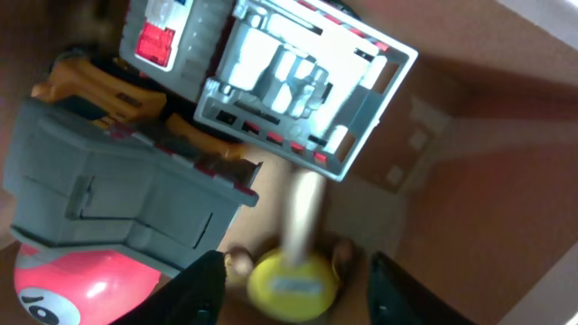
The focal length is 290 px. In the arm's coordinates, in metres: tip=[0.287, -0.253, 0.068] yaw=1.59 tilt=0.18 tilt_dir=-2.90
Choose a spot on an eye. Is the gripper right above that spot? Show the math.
Eye: pixel (51, 308)
Spot straight below the gripper: (294, 187)
Gap right in the picture ≈ -0.090 m
Gap up in the picture ≈ -0.025 m
Picture right, in the arm's axes = (cos(yaw), sin(yaw)) = (cos(1.59), sin(1.59)) = (-0.019, 1.000)
Picture up, in the arm's axes = (-sin(yaw), cos(yaw)) = (-1.000, -0.019)
Move = gap right × picture right + gap up × picture up = -0.090 × (-0.019, 1.000) + (-0.025) × (-1.000, -0.019) = (0.027, -0.090) m
Goal = tip + move = (0.287, -0.253) + (0.027, -0.090) = (0.314, -0.343) m
Distance to move = √(0.027² + (-0.090)²) = 0.094 m
Lined up (within 0.02 m)? 0.094 ≥ 0.02, so no
